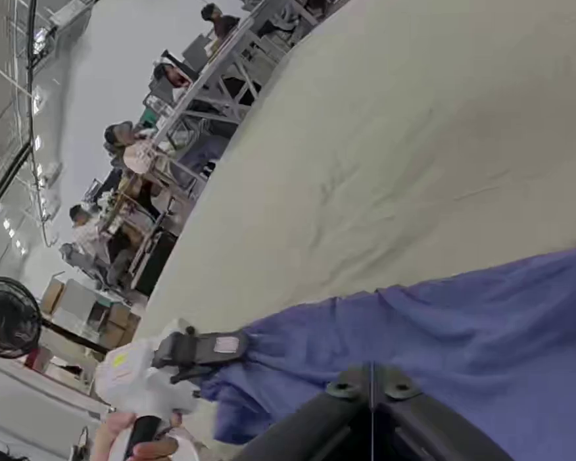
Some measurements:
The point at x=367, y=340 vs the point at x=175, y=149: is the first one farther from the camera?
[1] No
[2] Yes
[1] No
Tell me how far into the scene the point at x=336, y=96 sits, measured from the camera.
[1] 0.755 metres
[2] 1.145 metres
[1] 0.755 metres
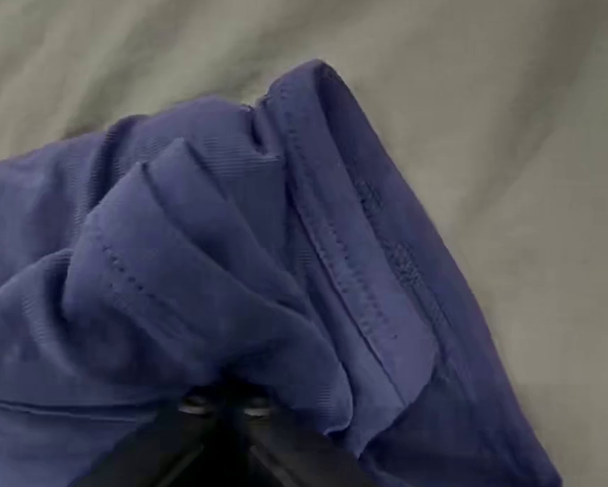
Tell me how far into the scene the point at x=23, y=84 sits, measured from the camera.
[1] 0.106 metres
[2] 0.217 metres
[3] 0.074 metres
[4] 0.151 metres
[4] 0.151 metres
